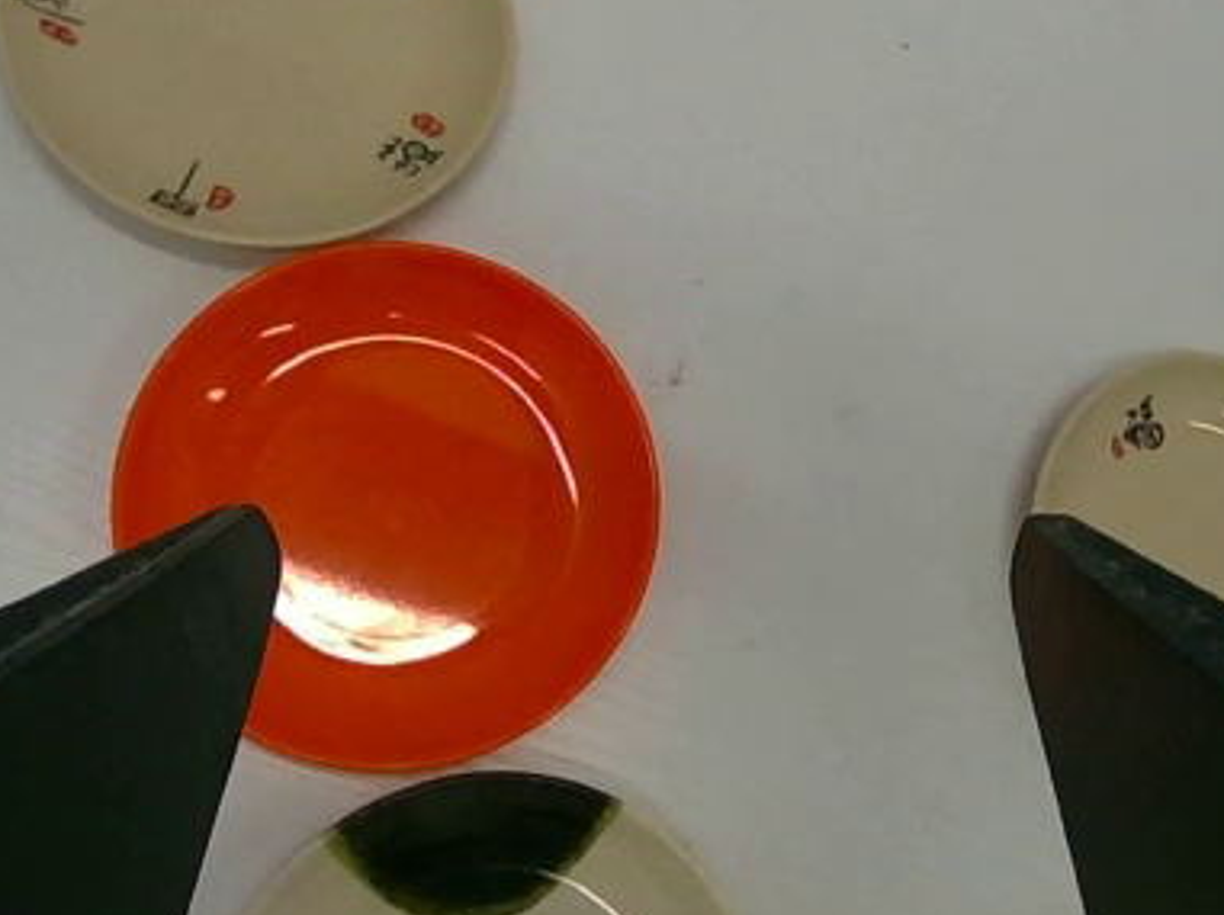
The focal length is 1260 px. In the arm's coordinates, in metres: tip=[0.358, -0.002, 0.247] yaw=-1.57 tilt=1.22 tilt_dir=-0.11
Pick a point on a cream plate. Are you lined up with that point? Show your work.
Cream plate: at (1193, 457)
Going straight down, the gripper lands at: (434, 691)
Gap right in the image ≈ 0.260 m
Gap up in the image ≈ 0.090 m
Image right, in the arm's axes = (cos(yaw), sin(yaw)) = (cos(-1.57), sin(-1.57)) = (0.001, -1.000)
Image up, in the arm's axes = (-sin(yaw), cos(yaw)) = (1.000, 0.001)
Move = gap right × image right + gap up × image up = 0.260 × (0.001, -1.000) + 0.090 × (1.000, 0.001) = (0.090, -0.260) m
New position = tip + move = (0.358, -0.002) + (0.090, -0.260) = (0.448, -0.262) m
Distance to move = √(0.090² + (-0.260)²) = 0.275 m
Lined up (within 0.02 m)? 0.275 ≥ 0.02, so no
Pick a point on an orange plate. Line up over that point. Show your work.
Orange plate: at (435, 431)
Going straight down, the gripper lands at: (434, 691)
Gap right in the image ≈ -0.005 m
Gap up in the image ≈ 0.075 m
Image right, in the arm's axes = (cos(yaw), sin(yaw)) = (cos(-1.57), sin(-1.57)) = (0.001, -1.000)
Image up, in the arm's axes = (-sin(yaw), cos(yaw)) = (1.000, 0.001)
Move = gap right × image right + gap up × image up = -0.005 × (0.001, -1.000) + 0.075 × (1.000, 0.001) = (0.075, 0.005) m
New position = tip + move = (0.358, -0.002) + (0.075, 0.005) = (0.433, 0.003) m
Distance to move = √(0.075² + 0.005²) = 0.075 m
Lined up before the move (within 0.02 m)? 0.075 ≥ 0.02, so no
